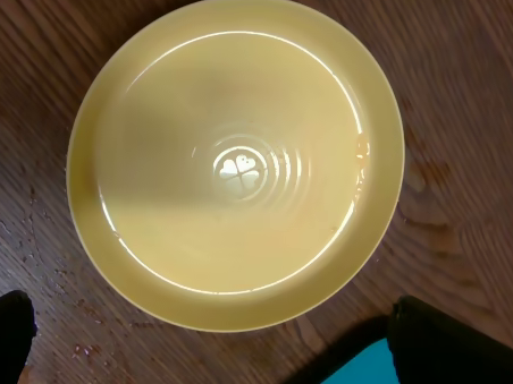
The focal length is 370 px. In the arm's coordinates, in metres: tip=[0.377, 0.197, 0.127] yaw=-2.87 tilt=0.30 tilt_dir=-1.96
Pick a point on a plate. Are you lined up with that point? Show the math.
Plate: pixel (236, 155)
Going straight down, the gripper lands at: (169, 192)
Error right in the picture ≈ 0.039 m
Error up in the picture ≈ 0.021 m
Picture right, in the arm's axes = (cos(yaw), sin(yaw)) = (cos(-2.87), sin(-2.87)) = (-0.963, -0.268)
Picture up, in the arm's axes = (-sin(yaw), cos(yaw)) = (0.268, -0.963)
Move = error right × picture right + error up × picture up = 0.039 × (-0.963, -0.268) + 0.021 × (0.268, -0.963) = (-0.032, -0.031) m
New position = tip + move = (0.377, 0.197) + (-0.032, -0.031) = (0.345, 0.166) m
Distance to move = √((-0.032)² + (-0.031)²) = 0.045 m
Lined up (within 0.02 m)? 0.045 ≥ 0.02, so no
